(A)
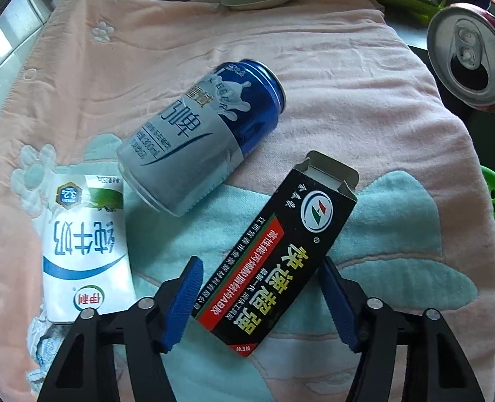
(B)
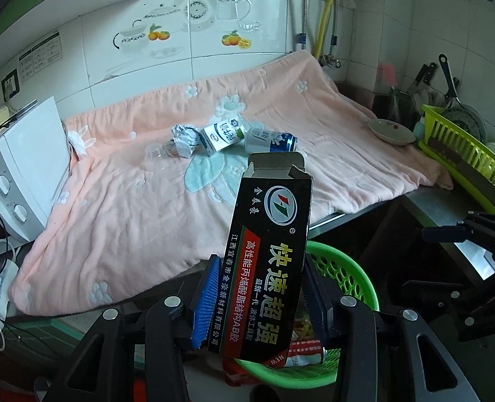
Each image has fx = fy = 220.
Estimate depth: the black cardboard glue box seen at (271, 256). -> 108 mm
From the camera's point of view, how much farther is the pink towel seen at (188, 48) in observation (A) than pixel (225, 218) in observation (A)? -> 133 mm
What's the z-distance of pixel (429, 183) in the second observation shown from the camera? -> 415 mm
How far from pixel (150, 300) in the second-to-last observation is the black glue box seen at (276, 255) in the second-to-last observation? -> 65 mm
